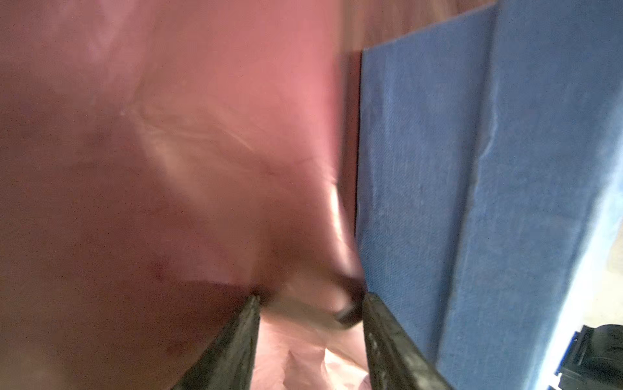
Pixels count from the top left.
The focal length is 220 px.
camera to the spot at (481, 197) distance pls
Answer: About 2.5 inches.
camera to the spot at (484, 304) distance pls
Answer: About 2.6 inches.
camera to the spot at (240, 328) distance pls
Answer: About 3.0 inches.
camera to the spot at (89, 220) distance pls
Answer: About 2.4 inches.
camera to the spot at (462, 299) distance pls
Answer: About 2.7 inches.
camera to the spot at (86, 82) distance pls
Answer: About 2.1 inches.
